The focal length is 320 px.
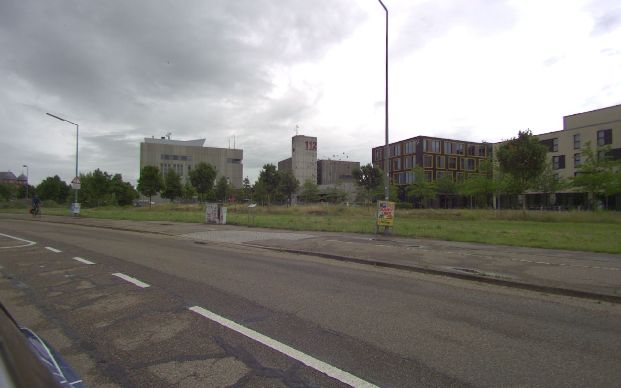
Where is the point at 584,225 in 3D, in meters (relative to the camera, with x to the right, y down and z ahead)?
(14.58, 1.67, 16.87)

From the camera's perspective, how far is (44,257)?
893cm

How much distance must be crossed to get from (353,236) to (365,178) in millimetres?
18106

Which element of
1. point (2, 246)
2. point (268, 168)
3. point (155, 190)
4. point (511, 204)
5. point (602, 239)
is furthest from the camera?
point (511, 204)

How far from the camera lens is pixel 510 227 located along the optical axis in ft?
52.5

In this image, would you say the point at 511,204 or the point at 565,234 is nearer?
the point at 565,234

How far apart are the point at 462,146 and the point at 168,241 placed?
256 feet

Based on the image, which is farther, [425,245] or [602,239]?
[602,239]

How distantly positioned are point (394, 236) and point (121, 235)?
12085mm

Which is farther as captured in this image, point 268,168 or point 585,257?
point 268,168

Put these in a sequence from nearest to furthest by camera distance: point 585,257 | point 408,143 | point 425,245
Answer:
1. point 585,257
2. point 425,245
3. point 408,143

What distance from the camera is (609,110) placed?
167 ft

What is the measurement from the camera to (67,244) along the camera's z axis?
11.7 meters

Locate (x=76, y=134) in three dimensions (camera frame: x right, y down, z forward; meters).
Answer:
(-21.22, -5.25, 29.88)

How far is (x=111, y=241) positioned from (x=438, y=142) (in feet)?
239

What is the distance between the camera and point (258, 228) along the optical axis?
52.7 ft

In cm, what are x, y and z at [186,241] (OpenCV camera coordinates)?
(-452, 180, 1226)

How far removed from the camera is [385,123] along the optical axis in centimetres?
1204

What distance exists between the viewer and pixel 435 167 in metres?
72.8

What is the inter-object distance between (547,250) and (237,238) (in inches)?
386

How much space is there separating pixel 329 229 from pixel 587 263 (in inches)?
416

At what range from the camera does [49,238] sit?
14369 mm

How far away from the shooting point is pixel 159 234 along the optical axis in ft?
46.8
